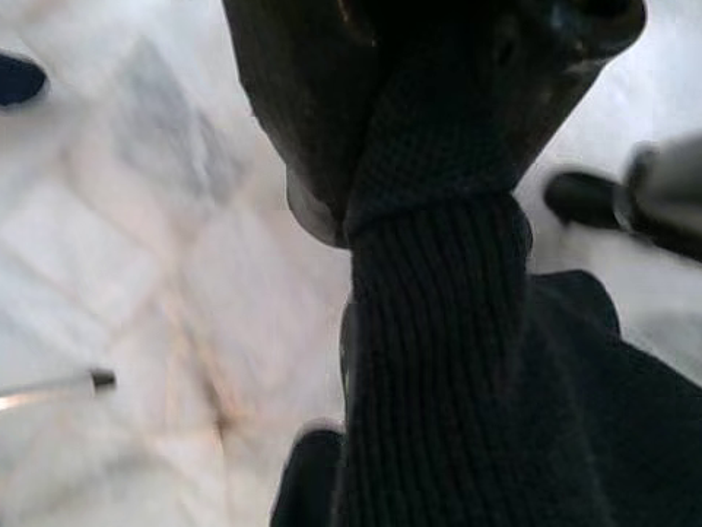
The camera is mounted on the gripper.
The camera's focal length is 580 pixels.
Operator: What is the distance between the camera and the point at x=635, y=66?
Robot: 28.7 inches
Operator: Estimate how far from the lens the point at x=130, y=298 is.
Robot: 34.7 inches
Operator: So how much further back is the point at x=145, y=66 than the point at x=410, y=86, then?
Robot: 30.5 inches
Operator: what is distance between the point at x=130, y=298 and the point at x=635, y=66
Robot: 30.1 inches
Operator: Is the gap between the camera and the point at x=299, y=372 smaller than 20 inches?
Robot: no
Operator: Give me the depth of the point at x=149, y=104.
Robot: 33.1 inches
